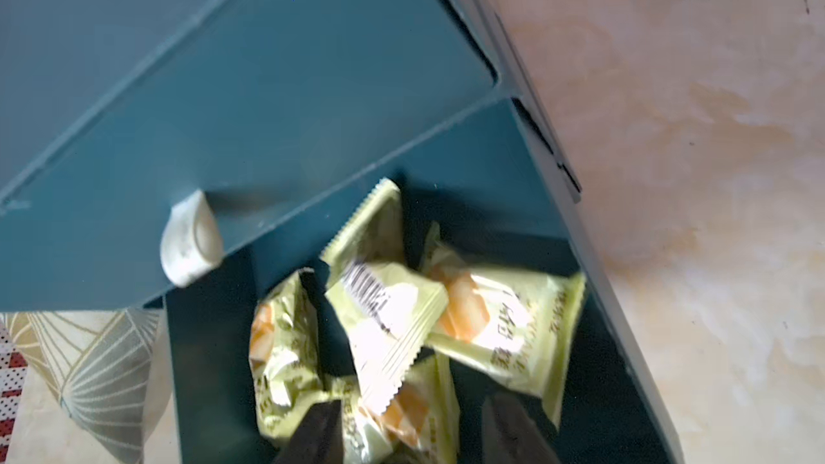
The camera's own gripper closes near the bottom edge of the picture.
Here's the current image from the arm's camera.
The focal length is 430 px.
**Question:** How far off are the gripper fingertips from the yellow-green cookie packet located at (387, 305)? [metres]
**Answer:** approx. 0.072 m

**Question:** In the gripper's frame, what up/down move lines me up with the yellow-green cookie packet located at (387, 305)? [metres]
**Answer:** down: 0.024 m

